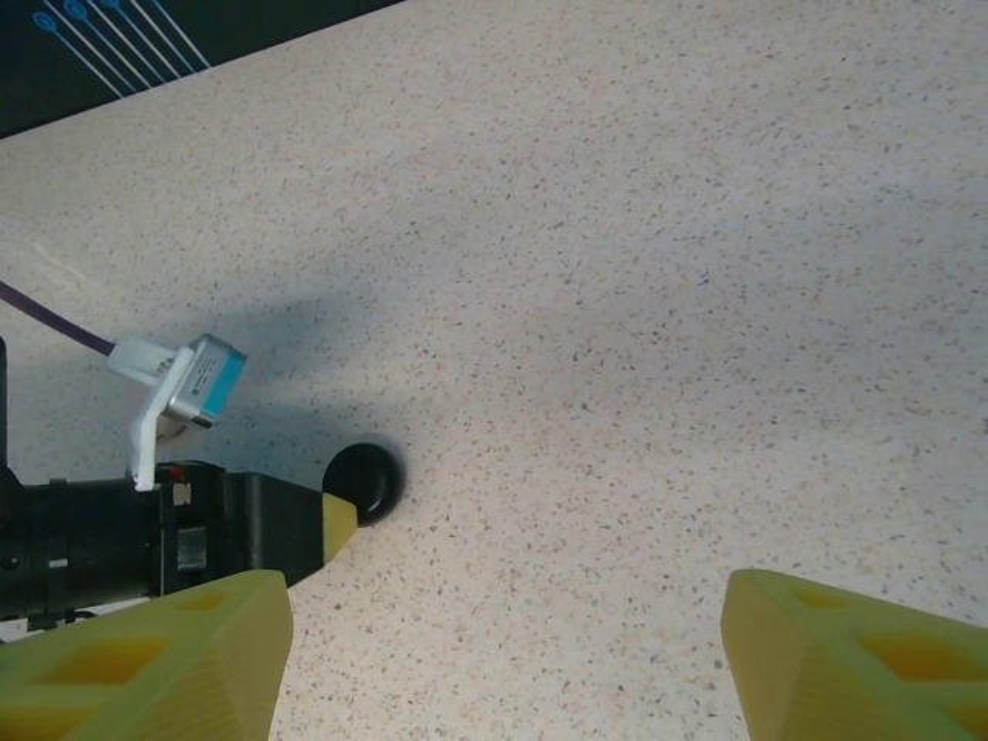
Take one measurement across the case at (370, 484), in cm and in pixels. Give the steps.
Real size ≈ 4.7 cm
Edges: (337, 453), (394, 506)
Size in pixels = sqrt((394 - 337)^2 + (506 - 453)^2) = 78 px
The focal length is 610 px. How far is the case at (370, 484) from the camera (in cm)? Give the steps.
Depth = focal length * real size / size in pixels = 610 * 4.7 / 78 = 36.8 cm
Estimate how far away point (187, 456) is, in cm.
41.8
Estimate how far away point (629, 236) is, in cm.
37.9
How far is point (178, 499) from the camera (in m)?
0.27
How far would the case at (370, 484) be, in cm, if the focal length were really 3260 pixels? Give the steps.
Depth = focal length * real size / size in pixels = 3260 * 4.7 / 78 = 196.4 cm
